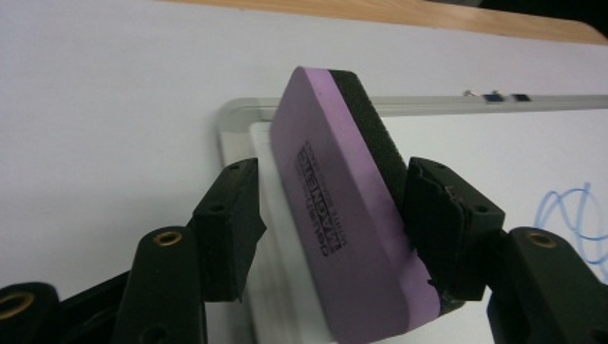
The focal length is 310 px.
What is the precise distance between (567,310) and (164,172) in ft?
0.522

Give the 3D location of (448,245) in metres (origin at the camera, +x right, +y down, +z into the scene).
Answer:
(0.036, 0.018, 0.077)

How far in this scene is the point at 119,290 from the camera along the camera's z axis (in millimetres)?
66

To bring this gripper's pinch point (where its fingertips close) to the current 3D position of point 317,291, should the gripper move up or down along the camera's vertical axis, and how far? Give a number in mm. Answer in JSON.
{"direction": "down", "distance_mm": 45}

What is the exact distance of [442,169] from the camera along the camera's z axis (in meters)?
0.091

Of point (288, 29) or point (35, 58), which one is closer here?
point (35, 58)

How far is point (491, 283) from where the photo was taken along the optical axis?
0.073 metres

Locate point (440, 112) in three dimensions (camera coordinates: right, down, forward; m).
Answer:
(0.100, -0.044, 0.227)

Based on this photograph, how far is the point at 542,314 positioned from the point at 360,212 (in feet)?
0.166

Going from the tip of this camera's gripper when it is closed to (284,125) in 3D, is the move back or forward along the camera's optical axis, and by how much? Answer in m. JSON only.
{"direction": "forward", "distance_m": 0.045}

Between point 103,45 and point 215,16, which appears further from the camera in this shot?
point 215,16

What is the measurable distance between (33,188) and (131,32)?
124 mm

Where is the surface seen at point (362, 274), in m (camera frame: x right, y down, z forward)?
(0.021, 0.037, 0.113)

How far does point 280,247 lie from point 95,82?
0.475 ft

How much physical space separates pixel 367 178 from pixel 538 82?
1.031ft

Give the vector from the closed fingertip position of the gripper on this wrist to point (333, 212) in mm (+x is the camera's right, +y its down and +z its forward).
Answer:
(1, 7, -3)

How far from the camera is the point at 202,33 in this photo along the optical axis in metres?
0.225

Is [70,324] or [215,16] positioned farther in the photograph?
[215,16]

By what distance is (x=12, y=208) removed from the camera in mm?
133

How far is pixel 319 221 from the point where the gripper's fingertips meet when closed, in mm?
22

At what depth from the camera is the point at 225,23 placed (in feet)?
0.785

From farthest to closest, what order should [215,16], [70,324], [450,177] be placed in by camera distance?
[215,16]
[450,177]
[70,324]

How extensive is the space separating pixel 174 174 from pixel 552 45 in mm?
454

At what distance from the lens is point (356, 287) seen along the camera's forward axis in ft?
0.381

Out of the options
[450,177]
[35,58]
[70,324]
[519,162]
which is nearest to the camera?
[70,324]

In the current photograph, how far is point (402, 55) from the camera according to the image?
274 mm

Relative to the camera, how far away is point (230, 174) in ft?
0.308
